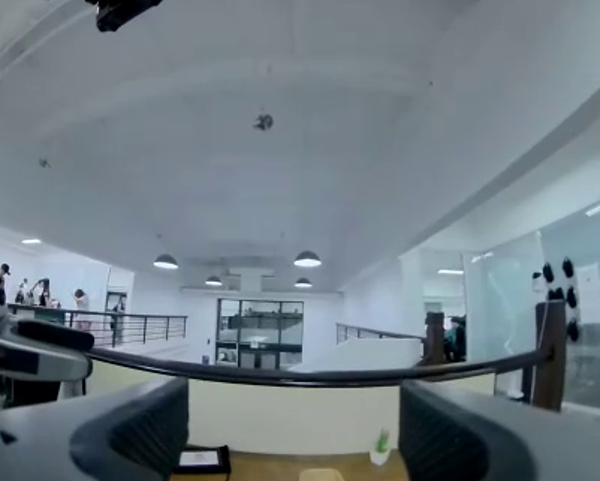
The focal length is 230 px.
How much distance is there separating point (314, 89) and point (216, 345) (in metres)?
7.413

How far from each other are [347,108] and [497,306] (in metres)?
3.724

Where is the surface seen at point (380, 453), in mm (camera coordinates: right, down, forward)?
(270, 668, 517)

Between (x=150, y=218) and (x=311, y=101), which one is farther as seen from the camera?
(x=150, y=218)

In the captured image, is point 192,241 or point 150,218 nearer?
point 150,218

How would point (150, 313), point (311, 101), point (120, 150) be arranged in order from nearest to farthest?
point (311, 101)
point (120, 150)
point (150, 313)

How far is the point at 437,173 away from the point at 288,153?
6.593 feet

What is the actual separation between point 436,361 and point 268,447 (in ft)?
7.000

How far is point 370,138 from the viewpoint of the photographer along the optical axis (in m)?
2.905

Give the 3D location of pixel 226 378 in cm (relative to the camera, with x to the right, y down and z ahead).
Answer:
(-26.1, 48.5, 68.9)

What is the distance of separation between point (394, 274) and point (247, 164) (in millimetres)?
2972

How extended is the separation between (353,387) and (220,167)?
348.4 cm

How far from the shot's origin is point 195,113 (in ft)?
8.115

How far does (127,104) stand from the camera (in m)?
2.172

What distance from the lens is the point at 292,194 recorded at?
4.106m

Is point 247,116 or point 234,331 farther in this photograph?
point 234,331

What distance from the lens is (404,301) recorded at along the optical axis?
125.72 inches

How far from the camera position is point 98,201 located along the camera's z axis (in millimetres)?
3574

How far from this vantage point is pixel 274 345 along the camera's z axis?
22.721 feet

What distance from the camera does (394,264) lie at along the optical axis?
12.097ft

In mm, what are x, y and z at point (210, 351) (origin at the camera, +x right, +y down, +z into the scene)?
(-2968, 3607, 6556)

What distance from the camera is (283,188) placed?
12.932ft

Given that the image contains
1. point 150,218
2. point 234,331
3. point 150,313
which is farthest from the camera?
point 234,331
